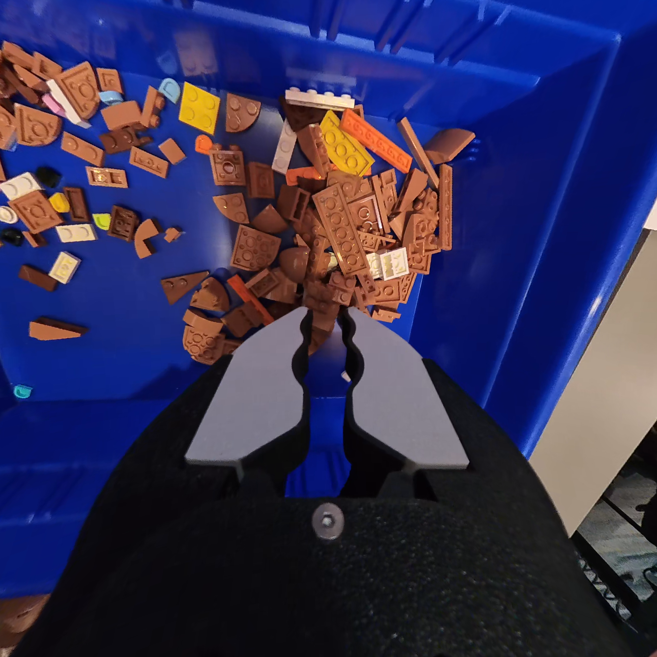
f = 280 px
please estimate depth for the spot at pixel [208, 252]
Measure in inches. Leave out the unit.
6.3
please estimate depth for the spot at pixel [648, 395]
Measure in inches. Leave out the unit.
11.0
please estimate depth for the spot at pixel [170, 507]
Measure in inches. Leave out the unit.
2.2
please estimate depth for the spot at pixel [111, 458]
Measure in inches. Leave out the unit.
6.0
